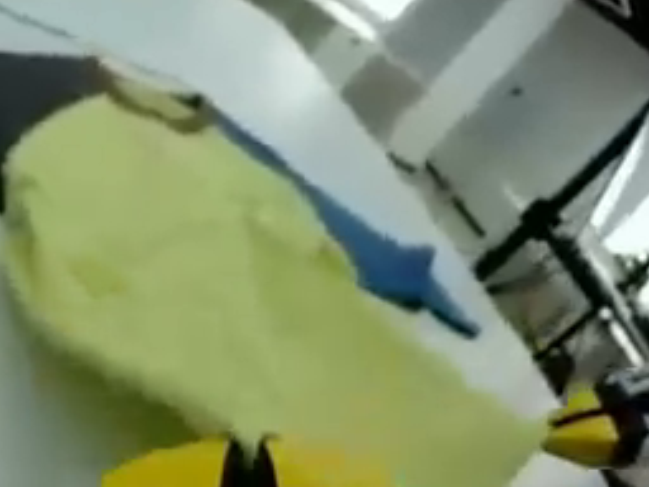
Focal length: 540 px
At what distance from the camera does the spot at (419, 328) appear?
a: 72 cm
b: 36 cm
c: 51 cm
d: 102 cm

c

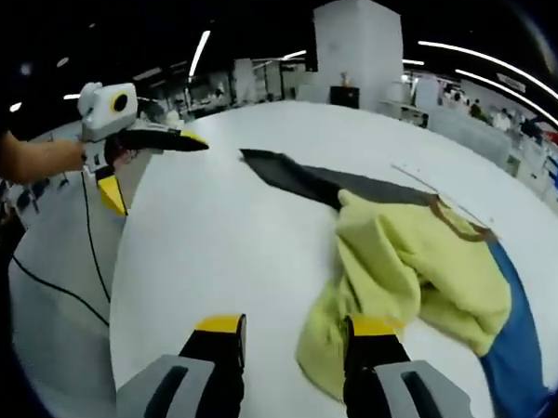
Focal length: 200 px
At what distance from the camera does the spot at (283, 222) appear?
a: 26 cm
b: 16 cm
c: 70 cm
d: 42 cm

a

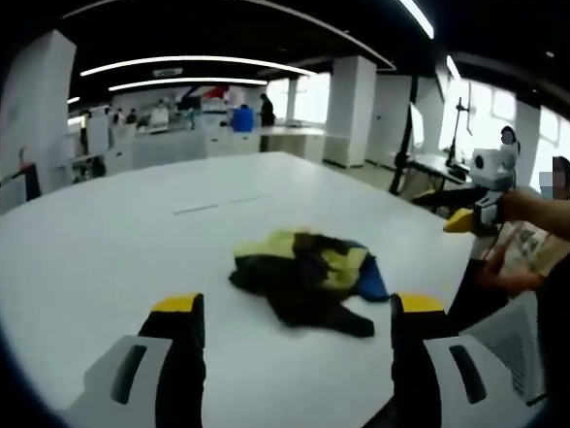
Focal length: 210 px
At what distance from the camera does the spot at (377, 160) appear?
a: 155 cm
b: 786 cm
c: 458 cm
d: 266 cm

c

